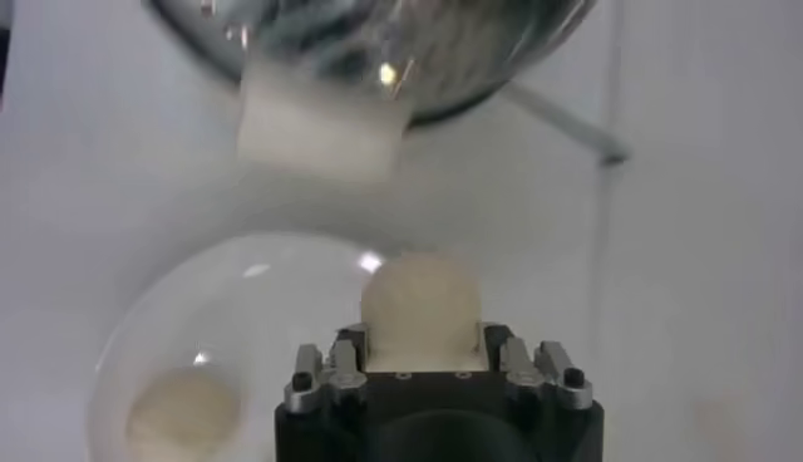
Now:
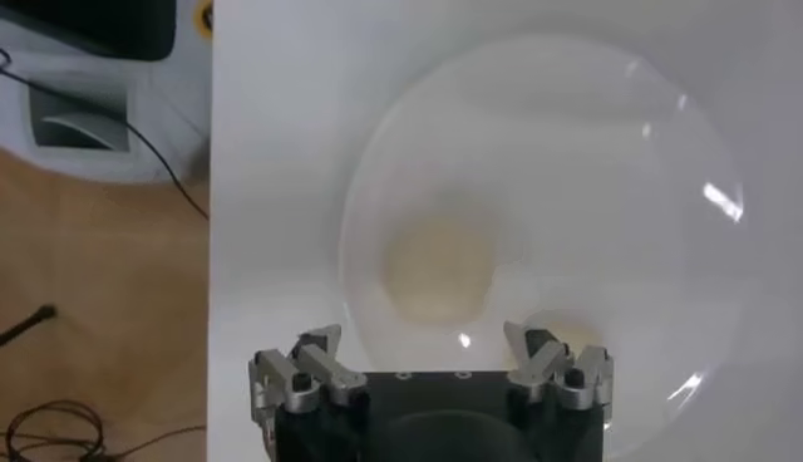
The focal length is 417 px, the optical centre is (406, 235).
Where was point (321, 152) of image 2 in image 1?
[85, 317]
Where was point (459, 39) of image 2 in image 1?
[224, 227]
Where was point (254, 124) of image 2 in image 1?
[18, 292]
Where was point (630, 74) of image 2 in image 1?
[361, 265]
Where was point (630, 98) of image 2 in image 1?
[362, 281]
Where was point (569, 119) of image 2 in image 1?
[312, 295]
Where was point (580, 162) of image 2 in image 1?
[320, 329]
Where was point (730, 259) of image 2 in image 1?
hidden
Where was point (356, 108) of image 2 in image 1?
[124, 281]
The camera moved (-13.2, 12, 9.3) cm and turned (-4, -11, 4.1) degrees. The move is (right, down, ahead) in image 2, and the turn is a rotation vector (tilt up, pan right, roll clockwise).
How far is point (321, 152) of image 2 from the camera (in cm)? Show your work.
Match in image 1: (85, 317)
Lens distortion: small
Without the rotation = (85, 317) rotated by (4, 11, -4.1) degrees = (205, 297)
Disparity in y = 297 - 152 = 145 px
Pixels from centre = 297 - 235 = 62 px
Depth = (focal length * move down - pixels from centre * move ahead) / disparity = (417 * 12 - 62 * 9.3) / 145 = (5004 - 576.6) / 145 = 4427.4 / 145 = 30.5 cm
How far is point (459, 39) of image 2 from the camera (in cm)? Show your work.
Match in image 1: (224, 227)
Lens distortion: small
Without the rotation = (224, 227) rotated by (4, 11, -4.1) degrees = (311, 209)
Disparity in y = 209 - 39 = 170 px
Pixels from centre = 209 - 235 = -26 px
Depth = (focal length * move down - pixels from centre * move ahead) / disparity = (417 * 12 - (-26) * 9.3) / 170 = (5004 - (-241.8)) / 170 = 5245.8 / 170 = 30.9 cm
